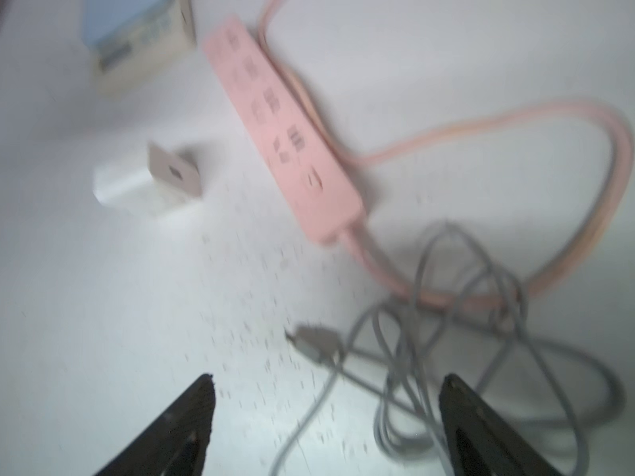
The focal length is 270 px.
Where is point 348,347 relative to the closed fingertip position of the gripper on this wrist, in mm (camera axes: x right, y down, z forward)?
(18, 20, 86)

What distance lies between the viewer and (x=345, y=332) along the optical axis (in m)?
0.185

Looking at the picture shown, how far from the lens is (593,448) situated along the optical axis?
133 mm

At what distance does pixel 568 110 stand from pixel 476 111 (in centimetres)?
5.4

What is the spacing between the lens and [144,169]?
208mm

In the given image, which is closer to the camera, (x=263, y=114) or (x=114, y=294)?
(x=263, y=114)

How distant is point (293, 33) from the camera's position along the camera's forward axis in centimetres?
25.9

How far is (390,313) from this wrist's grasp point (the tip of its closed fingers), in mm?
94

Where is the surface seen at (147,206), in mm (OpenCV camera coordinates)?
(-150, -27, 241)

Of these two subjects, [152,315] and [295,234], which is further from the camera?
[152,315]

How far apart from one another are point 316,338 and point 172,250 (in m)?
0.157

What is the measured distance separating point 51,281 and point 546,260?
44.6 centimetres

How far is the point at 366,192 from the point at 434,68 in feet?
0.349

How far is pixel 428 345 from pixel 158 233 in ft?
0.821

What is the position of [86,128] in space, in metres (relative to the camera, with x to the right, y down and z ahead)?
(-0.284, -0.126, 0.337)

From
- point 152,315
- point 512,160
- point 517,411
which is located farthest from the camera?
point 152,315

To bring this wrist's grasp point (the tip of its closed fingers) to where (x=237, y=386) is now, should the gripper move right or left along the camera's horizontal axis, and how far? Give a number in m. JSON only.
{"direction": "left", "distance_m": 0.063}

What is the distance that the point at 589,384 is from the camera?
0.138 m

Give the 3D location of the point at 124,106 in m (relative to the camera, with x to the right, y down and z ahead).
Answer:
(-0.228, -0.146, 0.322)

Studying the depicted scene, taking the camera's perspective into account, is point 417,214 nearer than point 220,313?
Yes

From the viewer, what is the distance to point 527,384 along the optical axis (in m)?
0.146

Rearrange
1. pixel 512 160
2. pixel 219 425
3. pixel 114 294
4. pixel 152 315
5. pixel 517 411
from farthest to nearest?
1. pixel 114 294
2. pixel 152 315
3. pixel 219 425
4. pixel 512 160
5. pixel 517 411

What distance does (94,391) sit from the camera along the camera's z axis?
0.246 meters

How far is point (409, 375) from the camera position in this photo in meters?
0.167

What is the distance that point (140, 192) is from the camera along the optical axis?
0.222 meters

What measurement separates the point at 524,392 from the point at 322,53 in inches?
11.01

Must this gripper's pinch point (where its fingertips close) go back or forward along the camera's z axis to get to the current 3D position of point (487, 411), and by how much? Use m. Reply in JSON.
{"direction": "back", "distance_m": 0.023}
